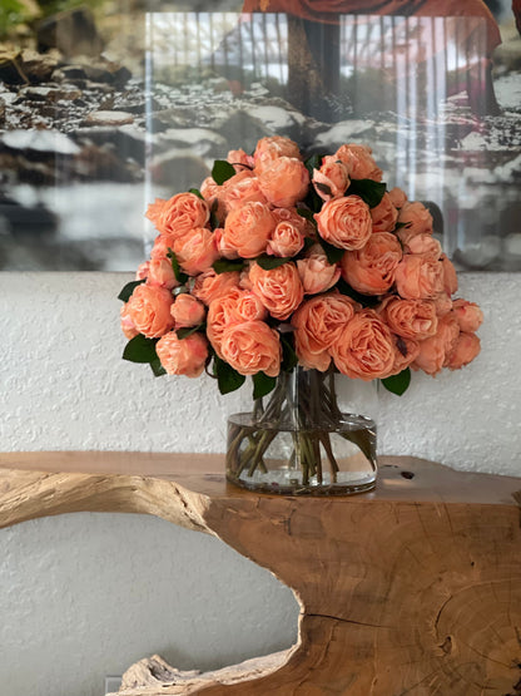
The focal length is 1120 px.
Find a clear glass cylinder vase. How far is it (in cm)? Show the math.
Pixel: (302, 440)
Opposite edges: (228, 439), (375, 440)
Size in the image = √((375 - 228)² + (440 - 439)²) = 147 px
Actual size ≈ 18.0 cm
Distance from the camera = focal length · actual size / size in the image = 1120 · 18.0 / 147 = 137.1 cm
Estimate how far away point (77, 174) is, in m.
1.574
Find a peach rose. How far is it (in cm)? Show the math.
Pixel: (319, 327)
Opposite edges: (303, 365), (336, 292)
Size in the image = √((336 - 303)² + (365 - 292)²) = 80 px
Actual size ≈ 9.1 cm
Distance from the camera = focal length · actual size / size in the image = 1120 · 9.1 / 80 = 127.4 cm
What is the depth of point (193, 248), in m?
1.306
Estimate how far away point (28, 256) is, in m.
1.586
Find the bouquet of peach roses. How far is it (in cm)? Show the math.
Pixel: (296, 277)
Opposite edges: (138, 270), (476, 305)
Size in the image = √((476 - 138)² + (305 - 270)²) = 340 px
Actual size ≈ 39.5 cm
Distance from the camera = focal length · actual size / size in the image = 1120 · 39.5 / 340 = 130.1 cm
